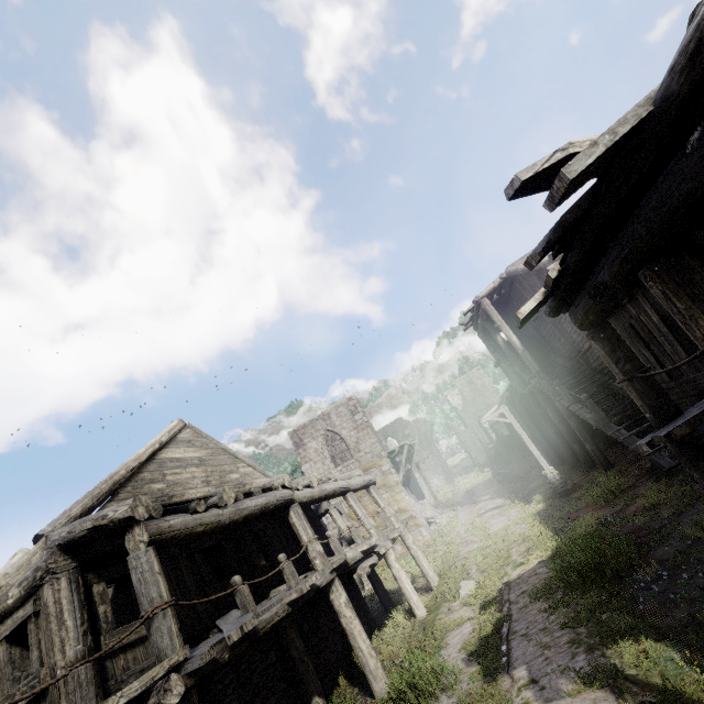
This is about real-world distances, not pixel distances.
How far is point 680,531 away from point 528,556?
4424 mm

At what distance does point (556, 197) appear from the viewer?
302 cm

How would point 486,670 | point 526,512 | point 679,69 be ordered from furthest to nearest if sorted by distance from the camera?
1. point 526,512
2. point 486,670
3. point 679,69

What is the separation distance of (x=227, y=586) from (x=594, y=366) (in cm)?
1758

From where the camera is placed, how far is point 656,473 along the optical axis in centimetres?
1194

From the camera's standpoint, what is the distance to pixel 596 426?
14289 millimetres

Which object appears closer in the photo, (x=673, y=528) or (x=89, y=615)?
(x=89, y=615)

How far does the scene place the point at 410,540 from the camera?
1468cm

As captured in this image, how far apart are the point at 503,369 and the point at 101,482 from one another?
23374mm

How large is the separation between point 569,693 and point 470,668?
2624 millimetres

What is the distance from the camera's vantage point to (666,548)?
7.36 meters

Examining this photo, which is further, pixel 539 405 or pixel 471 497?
pixel 471 497

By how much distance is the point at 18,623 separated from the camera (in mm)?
6477

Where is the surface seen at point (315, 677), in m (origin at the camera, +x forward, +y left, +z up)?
(8.91, 0.93, -8.23)

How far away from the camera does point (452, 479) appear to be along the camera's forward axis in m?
45.8

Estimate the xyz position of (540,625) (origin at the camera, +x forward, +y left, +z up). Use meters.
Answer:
(6.79, -3.64, -5.27)

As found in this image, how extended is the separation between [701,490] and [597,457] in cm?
807

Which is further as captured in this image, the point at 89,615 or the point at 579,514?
the point at 579,514

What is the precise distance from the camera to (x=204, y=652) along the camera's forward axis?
5094 millimetres

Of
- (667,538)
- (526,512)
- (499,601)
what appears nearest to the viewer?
(667,538)

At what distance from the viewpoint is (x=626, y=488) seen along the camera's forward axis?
12.4 m

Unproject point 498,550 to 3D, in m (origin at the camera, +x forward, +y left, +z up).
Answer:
(12.89, -5.38, -7.27)

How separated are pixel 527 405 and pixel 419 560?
1434 cm
